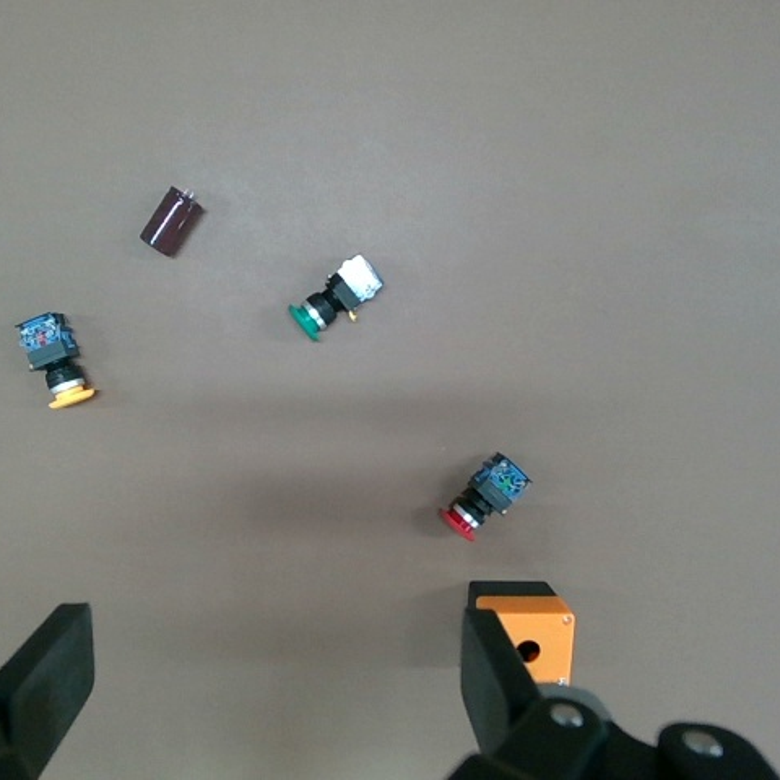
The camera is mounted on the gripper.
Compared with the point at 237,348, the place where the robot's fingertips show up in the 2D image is lower.
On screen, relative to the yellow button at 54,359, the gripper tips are lower.
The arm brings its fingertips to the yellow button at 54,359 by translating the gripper 21 cm to the left, 4 cm up and 37 cm forward.
